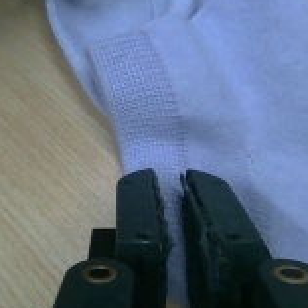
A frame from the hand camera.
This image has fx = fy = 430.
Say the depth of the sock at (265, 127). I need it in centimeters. 9.9 centimeters.
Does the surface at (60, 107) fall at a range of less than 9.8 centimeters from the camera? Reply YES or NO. NO
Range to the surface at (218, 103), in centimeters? Somewhere near 9.8 centimeters.
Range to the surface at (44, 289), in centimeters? Approximately 10.9 centimeters.
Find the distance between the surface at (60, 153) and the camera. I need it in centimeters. Depth: 12.5 centimeters.
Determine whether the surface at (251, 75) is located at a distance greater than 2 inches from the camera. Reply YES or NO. YES
